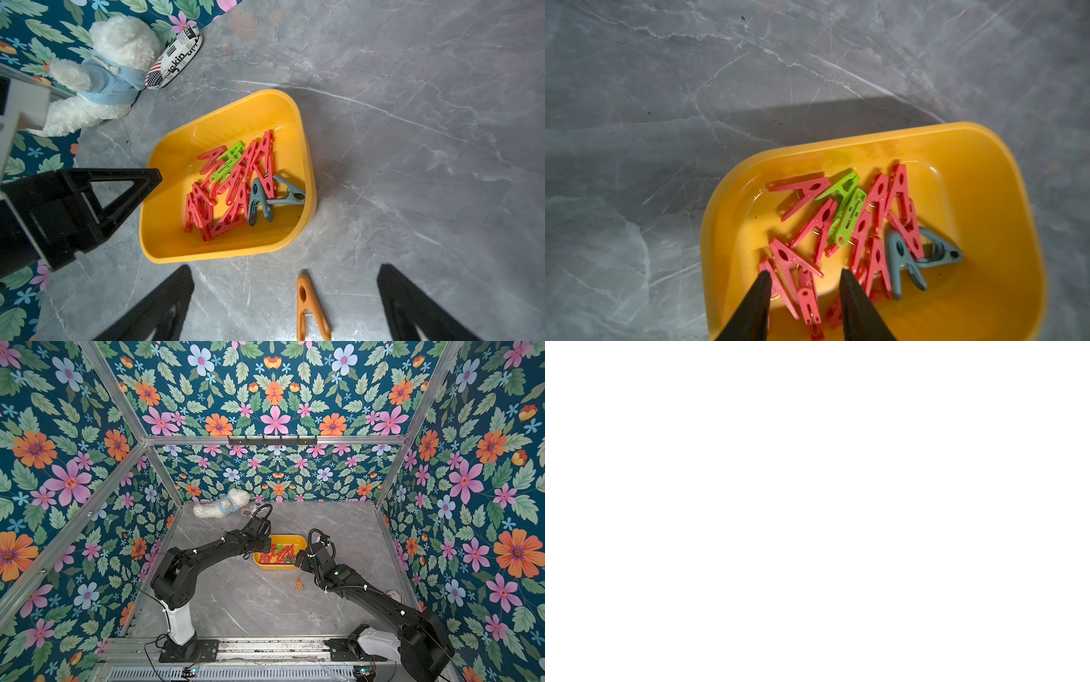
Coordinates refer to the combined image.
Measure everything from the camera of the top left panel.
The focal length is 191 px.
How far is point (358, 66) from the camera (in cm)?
25.0
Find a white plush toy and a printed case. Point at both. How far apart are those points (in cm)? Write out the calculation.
White plush toy: pixel (103, 83), depth ≈ 39.2 cm
Printed case: pixel (174, 61), depth ≈ 39.6 cm
Gap in the image plane ≈ 15.1 cm
Depth gap = 39.6 - 39.2 = 0.4 cm
Straight-line distance = √(gap in the image plane² + depth gap²) = √(15.1² + 0.4²) = 15.1 cm
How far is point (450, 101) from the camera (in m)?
0.20
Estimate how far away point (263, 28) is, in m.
0.34
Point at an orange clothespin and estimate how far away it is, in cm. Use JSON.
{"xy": [310, 307], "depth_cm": 19.4}
